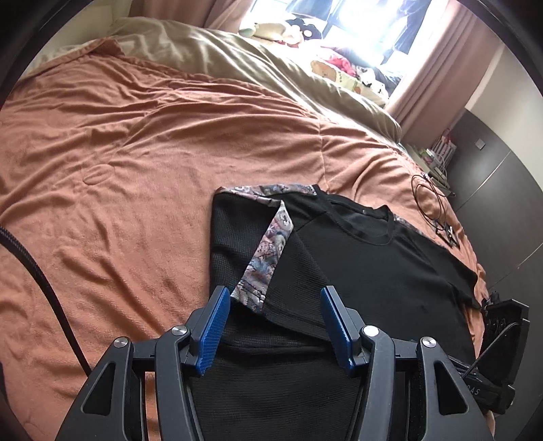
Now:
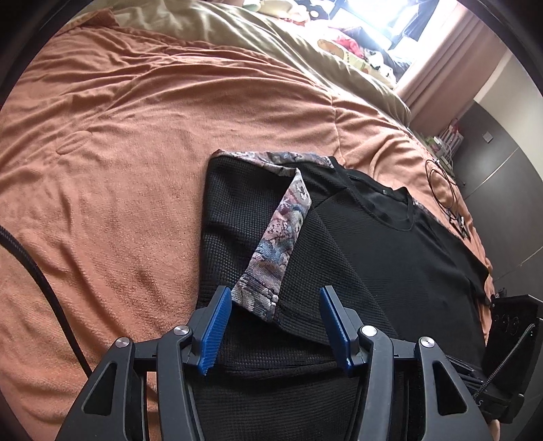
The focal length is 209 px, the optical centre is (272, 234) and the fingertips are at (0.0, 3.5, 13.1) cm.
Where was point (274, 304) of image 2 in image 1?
[261, 301]
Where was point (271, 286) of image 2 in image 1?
[260, 288]
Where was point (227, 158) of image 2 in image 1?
[228, 194]
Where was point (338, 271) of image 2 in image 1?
[314, 280]
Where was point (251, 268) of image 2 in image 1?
[246, 276]
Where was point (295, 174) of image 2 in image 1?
[279, 205]
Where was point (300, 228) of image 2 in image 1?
[283, 247]
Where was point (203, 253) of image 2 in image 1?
[212, 266]
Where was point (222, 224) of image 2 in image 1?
[225, 246]
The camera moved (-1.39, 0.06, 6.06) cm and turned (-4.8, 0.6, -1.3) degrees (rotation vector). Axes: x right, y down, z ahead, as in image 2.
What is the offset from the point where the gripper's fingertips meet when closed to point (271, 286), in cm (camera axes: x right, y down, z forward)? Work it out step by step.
Same point in image 1: (260, 288)
Lens distortion: too large to triangulate
Depth ≈ 14.2 cm
Right of the camera = (x − centre x) × depth ÷ focal length = (271 − 272) × 14.2 ÷ 209 = -0.1 cm
Down from the camera = (y − centre y) × depth ÷ focal length = (286 − 234) × 14.2 ÷ 209 = 3.5 cm
From the fingertips = (right, down, depth) − fingertips = (-0.1, 3.5, 14.2) − (0.0, 3.5, 13.1) = (-0.1, 0.0, 1.1) cm
Between the fingers? maybe
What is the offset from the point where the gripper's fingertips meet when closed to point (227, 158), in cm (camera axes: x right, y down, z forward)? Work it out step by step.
Same point in image 1: (228, 194)
Lens distortion: too large to triangulate
Depth ≈ 20.3 cm
Right of the camera ≈ -4.7 cm
Down from the camera ≈ -7.9 cm
From the fingertips = (right, down, depth) − fingertips = (-4.7, -7.9, 20.3) − (0.0, 3.5, 13.1) = (-4.7, -11.4, 7.2) cm
Between the fingers? no
